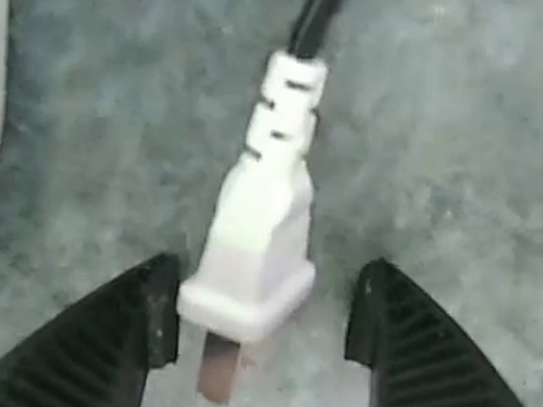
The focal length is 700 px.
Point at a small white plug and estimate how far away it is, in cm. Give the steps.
Pixel: (255, 276)
Edges: (226, 337), (322, 92)
Size in the image = √((322 − 226)² + (337 − 92)²) = 263 px
True size ≈ 4.2 cm
Distance from the camera = focal length × true size ÷ size in the image = 700 × 4.2 ÷ 263 = 11.2 cm
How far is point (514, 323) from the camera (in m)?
0.124
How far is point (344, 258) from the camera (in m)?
0.119
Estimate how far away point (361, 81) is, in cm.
10.4
